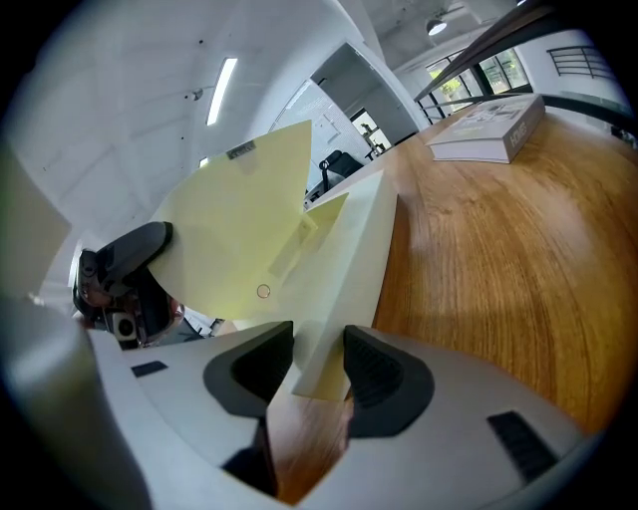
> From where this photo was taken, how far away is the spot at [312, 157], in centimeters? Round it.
278 centimeters
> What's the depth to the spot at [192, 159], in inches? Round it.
111 inches
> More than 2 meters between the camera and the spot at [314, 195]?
yes
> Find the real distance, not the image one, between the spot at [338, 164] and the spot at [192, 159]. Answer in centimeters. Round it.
372 centimeters
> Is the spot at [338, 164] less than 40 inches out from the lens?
no
